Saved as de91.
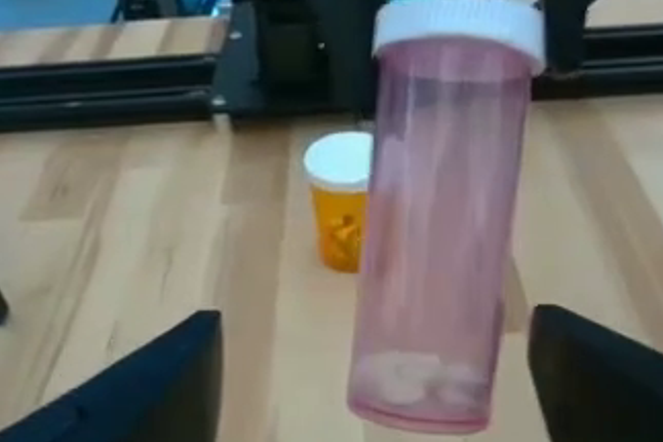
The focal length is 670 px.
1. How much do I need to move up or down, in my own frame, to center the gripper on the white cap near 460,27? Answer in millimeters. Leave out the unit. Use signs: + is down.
-49
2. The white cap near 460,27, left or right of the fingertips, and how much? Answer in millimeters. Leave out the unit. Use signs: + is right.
10
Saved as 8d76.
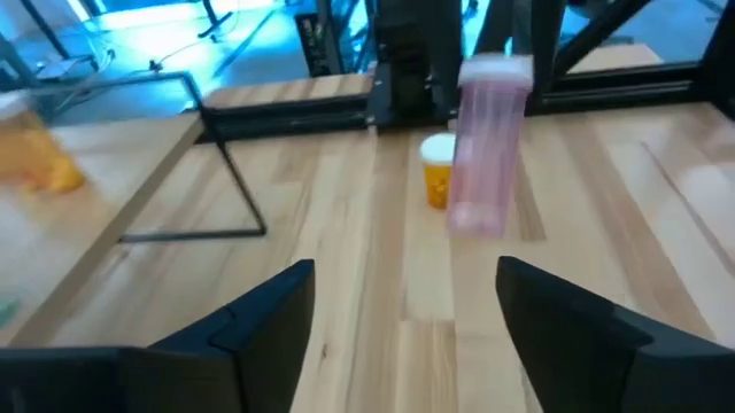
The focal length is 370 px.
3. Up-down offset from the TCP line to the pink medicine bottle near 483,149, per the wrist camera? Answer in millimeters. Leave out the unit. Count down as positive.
-30
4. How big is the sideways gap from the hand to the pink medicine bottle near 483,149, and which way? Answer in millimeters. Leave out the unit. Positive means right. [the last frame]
30
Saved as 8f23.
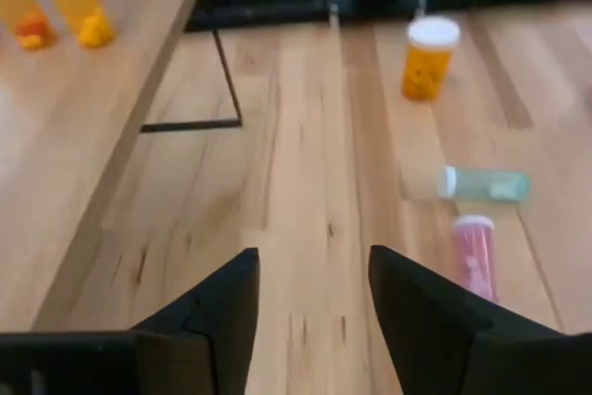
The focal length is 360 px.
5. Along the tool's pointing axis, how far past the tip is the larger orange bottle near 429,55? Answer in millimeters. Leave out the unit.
254
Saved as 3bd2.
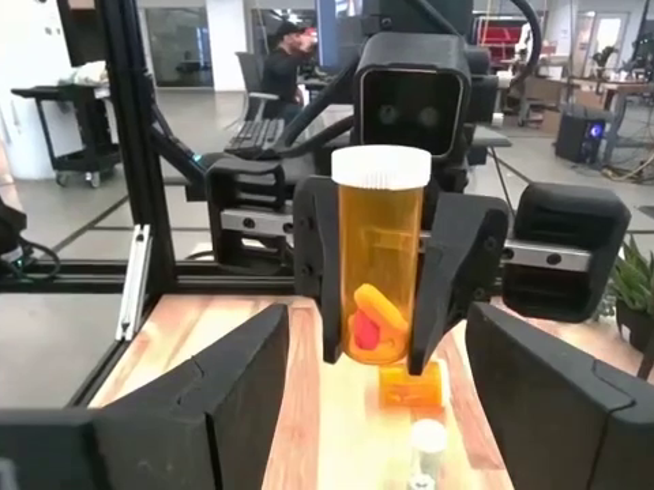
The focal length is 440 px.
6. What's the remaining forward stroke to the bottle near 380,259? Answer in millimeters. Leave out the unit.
19
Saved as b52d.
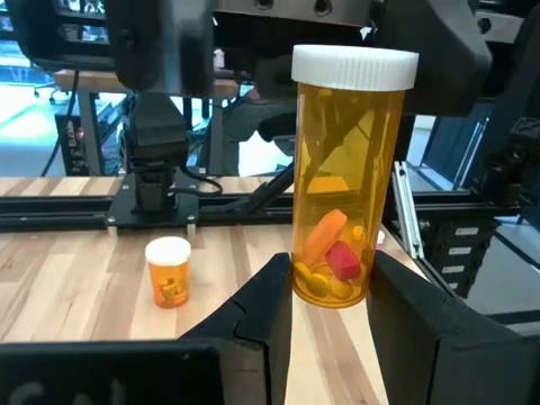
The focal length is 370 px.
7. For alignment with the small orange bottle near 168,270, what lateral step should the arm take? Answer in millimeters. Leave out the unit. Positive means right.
-139
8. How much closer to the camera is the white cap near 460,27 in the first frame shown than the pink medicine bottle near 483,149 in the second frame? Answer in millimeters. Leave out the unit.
39
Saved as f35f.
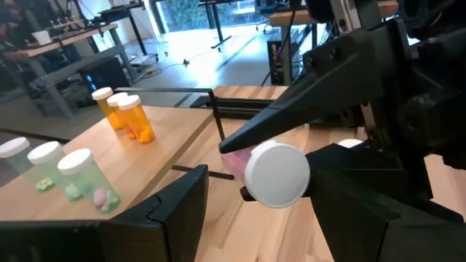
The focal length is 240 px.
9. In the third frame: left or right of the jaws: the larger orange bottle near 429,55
right
